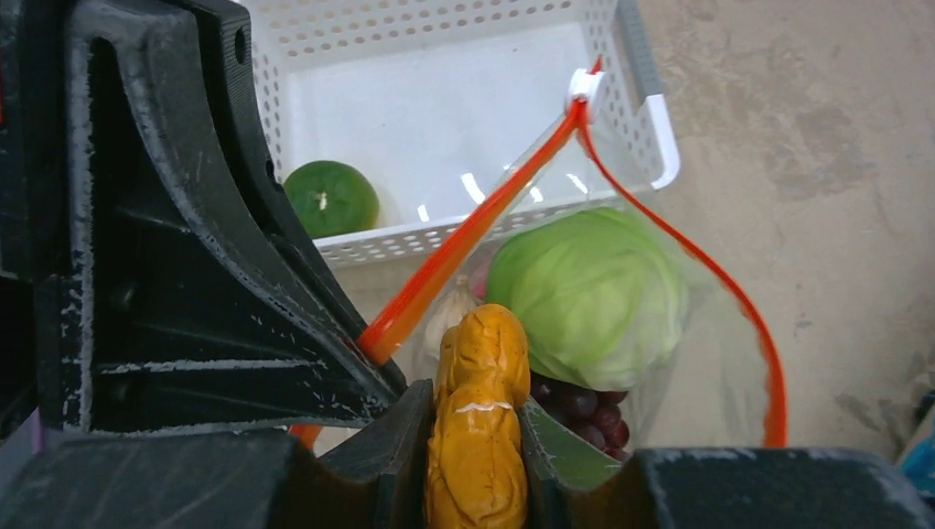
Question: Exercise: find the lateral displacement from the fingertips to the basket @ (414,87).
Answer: Left: 4.7 centimetres.

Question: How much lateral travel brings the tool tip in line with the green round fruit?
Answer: Left: 9.9 centimetres.

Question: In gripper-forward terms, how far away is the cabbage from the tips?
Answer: 6.5 centimetres.

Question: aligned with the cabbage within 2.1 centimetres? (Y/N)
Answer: N.

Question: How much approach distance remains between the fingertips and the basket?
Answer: 33.2 centimetres.

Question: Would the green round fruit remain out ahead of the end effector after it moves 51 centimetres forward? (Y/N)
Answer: N.

